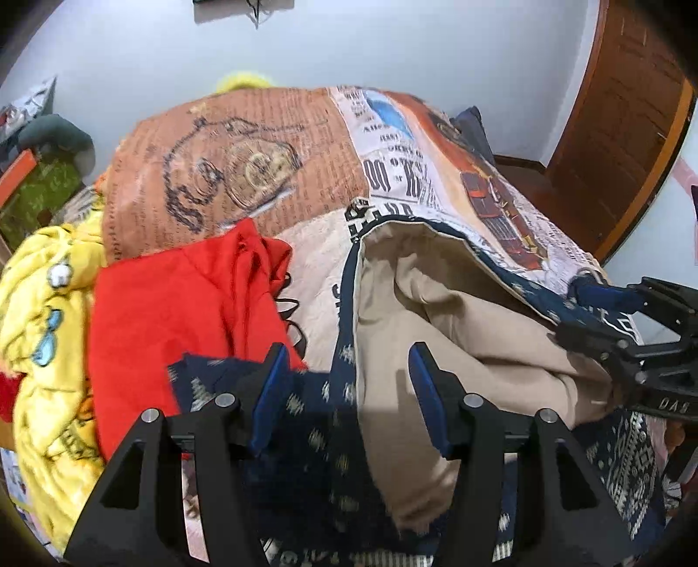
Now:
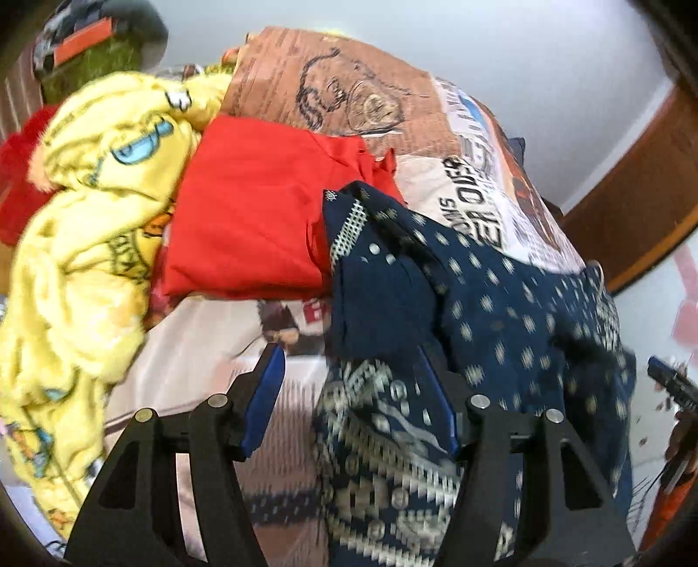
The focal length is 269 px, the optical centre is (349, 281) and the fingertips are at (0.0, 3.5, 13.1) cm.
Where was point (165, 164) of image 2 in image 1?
[68, 353]
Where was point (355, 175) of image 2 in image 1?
[225, 300]
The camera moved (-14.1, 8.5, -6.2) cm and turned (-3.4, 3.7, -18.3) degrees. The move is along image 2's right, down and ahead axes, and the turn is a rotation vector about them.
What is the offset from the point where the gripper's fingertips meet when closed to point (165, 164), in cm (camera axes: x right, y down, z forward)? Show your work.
In image 1: (68, 353)
Lens distortion: too large to triangulate
Depth by eye ≈ 19.7 cm
Right of the camera ≈ -18.0 cm
Down from the camera ≈ -11.4 cm
Offset = (right, down, depth) - fingertips = (-18.0, -11.4, 19.7) - (0.0, 3.5, 13.1) = (-18.0, -14.9, 6.6) cm
Would closing now pinch that exact spot? no
